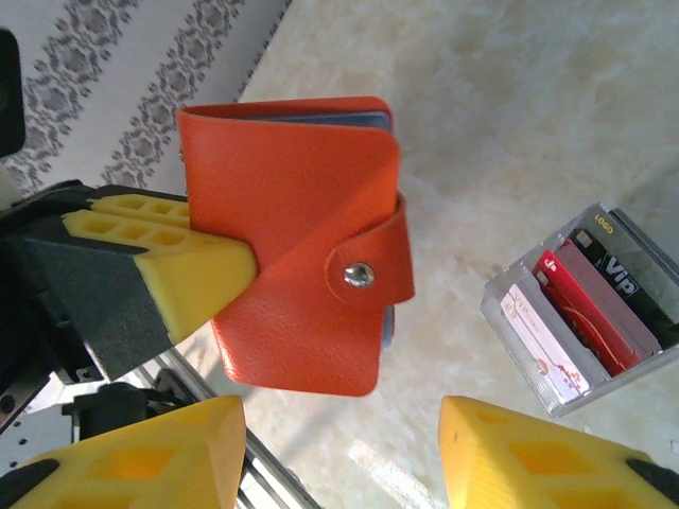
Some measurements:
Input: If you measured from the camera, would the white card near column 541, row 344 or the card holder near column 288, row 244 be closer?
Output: the card holder
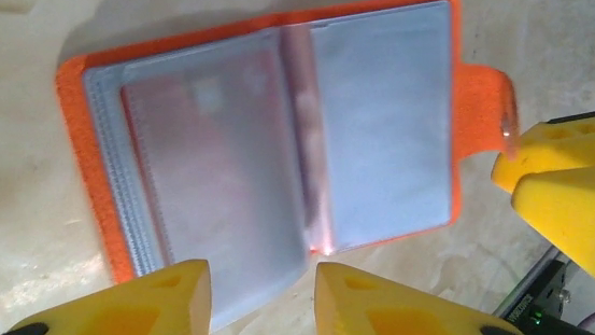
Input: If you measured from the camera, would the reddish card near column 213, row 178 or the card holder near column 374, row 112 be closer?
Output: the reddish card
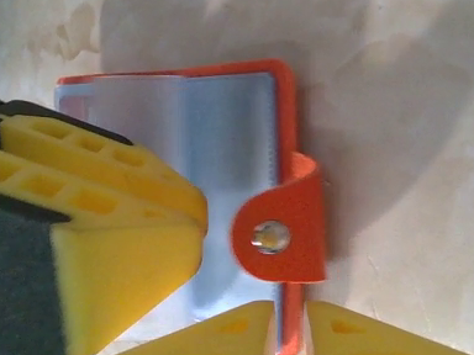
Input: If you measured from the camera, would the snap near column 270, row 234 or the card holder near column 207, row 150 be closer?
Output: the snap
